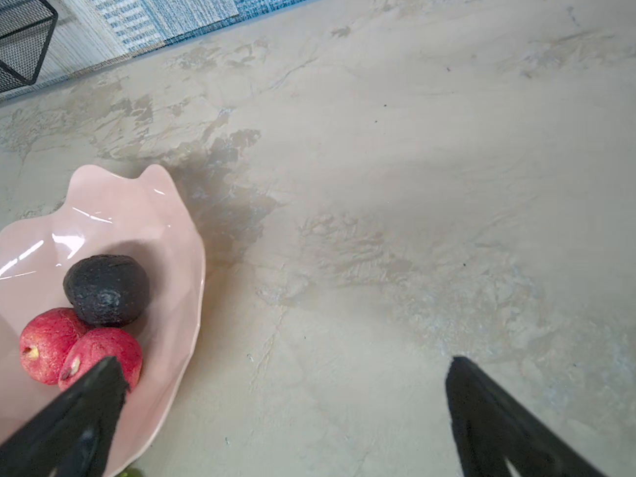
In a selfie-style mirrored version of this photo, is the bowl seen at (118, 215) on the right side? yes
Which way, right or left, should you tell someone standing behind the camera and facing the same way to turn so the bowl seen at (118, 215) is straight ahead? left
